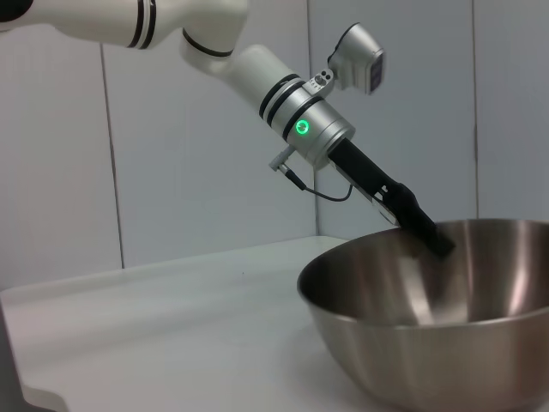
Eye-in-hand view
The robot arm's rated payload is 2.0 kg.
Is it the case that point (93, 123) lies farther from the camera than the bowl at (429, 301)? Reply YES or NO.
YES
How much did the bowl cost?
Can't tell from the photo.
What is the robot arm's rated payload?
2.0 kg
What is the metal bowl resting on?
The metal bowl is resting on a white surface.
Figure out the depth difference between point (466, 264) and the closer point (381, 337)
16.0cm
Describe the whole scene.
A white and silver robot arm with black bands and a glowing green ring light reaches down from the upper left. Its black tip points into a shiny metal bowl at the right. Behind them are a white surface and pale wall panels.
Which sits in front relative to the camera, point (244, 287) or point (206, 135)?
Point (244, 287)
